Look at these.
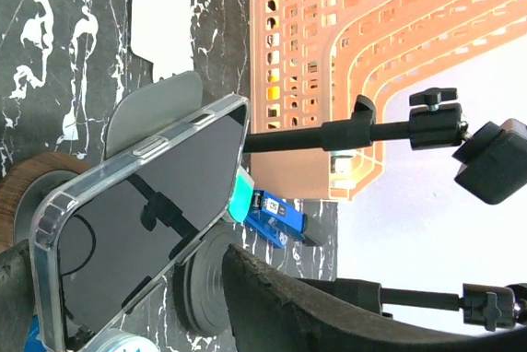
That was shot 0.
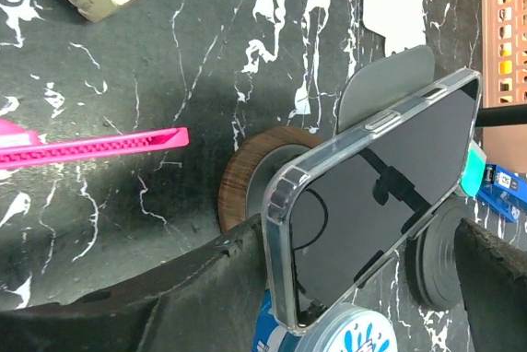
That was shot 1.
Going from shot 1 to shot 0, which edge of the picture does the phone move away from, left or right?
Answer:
right
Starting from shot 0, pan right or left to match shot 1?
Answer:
left
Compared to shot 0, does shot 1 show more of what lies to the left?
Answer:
yes
